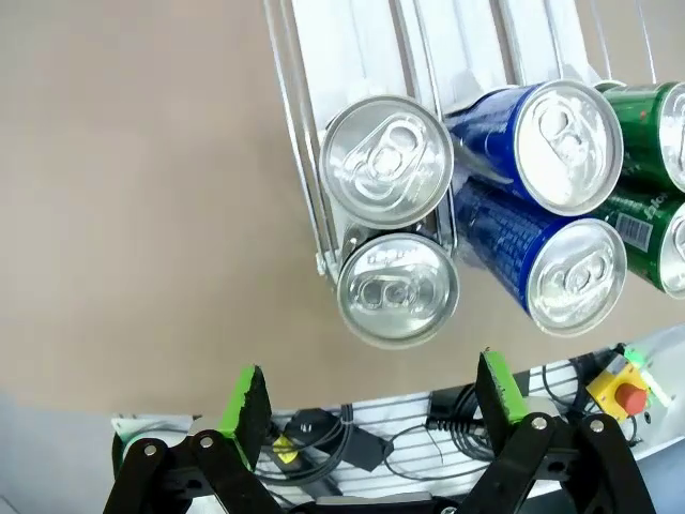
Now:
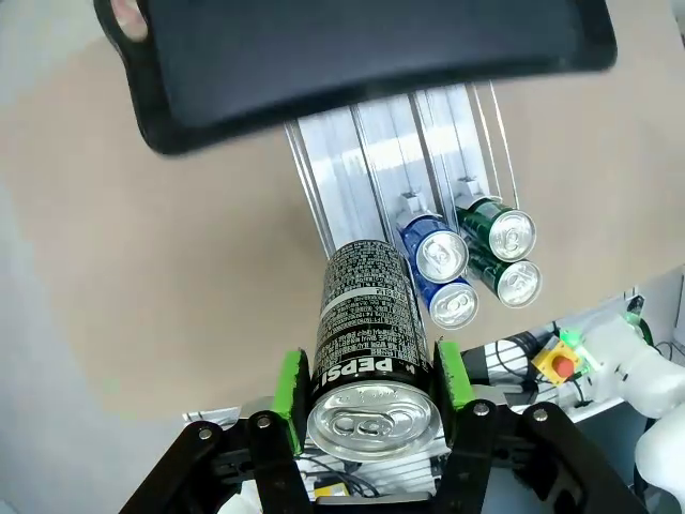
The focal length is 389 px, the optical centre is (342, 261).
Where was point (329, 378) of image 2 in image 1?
moved
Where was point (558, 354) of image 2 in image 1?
[624, 382]
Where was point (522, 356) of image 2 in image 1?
[573, 378]
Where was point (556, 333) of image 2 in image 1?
[619, 351]
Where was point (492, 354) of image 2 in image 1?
[538, 374]
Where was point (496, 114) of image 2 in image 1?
out of view
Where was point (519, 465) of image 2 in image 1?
on the gripper
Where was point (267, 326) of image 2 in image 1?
[195, 295]
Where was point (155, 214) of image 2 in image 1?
[53, 102]
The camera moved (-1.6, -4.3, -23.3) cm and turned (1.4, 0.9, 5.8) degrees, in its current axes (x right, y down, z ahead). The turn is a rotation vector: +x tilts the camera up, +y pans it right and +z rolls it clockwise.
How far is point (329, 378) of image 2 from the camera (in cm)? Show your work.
In image 1: it moved, so can't triangulate
Depth by eye ≈ 13.1 cm
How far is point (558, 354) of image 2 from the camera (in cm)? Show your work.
In image 1: (624, 382)
Lens distortion: too large to triangulate
Depth by eye ≈ 65.0 cm
